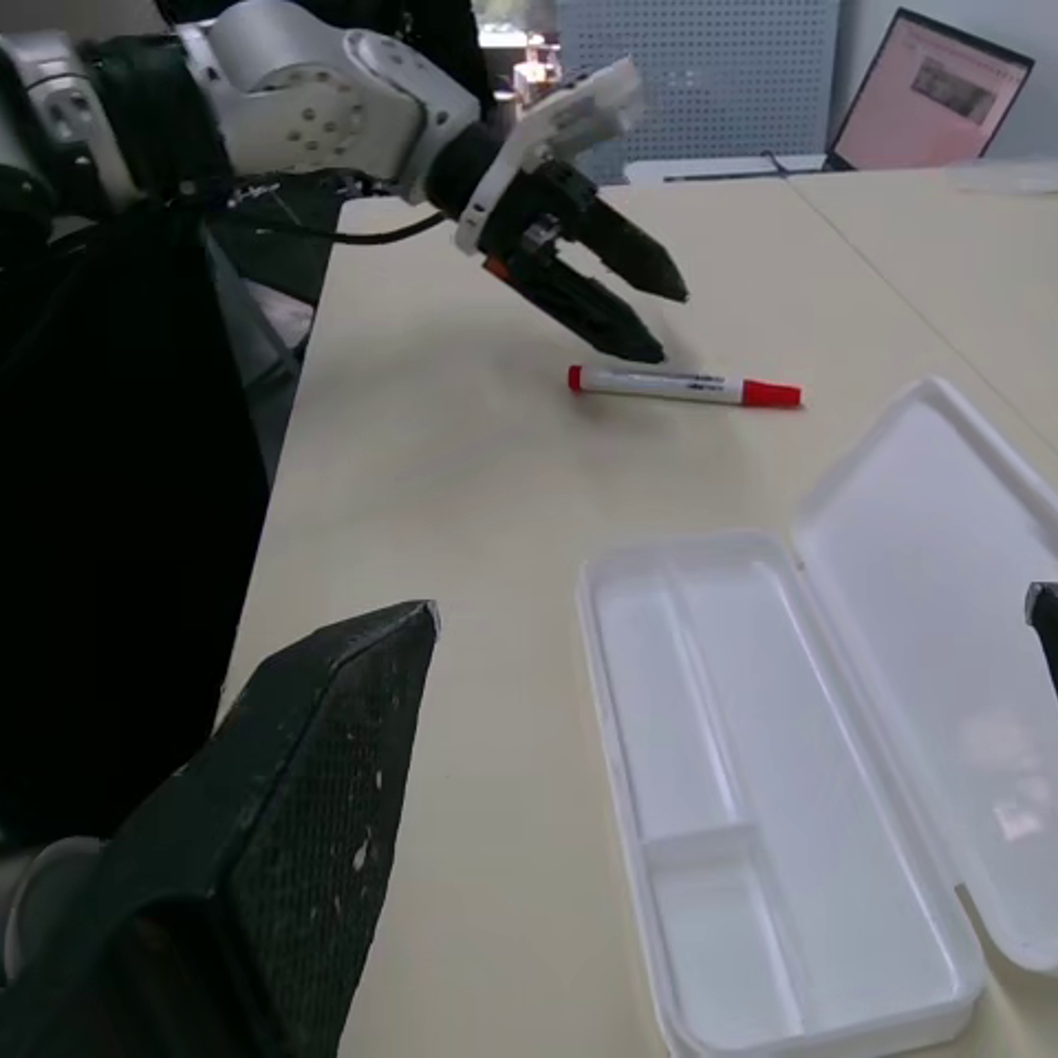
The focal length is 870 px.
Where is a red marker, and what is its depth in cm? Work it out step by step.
Location: (587, 380)
Opposite edges: (569, 376), (801, 397)
Span in pixels = √((801 - 569)² + (397 - 376)²) = 233 px
True span ≈ 12.9 cm
Distance from the camera = focal length × true span / span in pixels = 870 × 12.9 / 233 = 48.2 cm
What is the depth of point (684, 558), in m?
0.379
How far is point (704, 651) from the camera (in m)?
0.337
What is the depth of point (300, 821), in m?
0.065
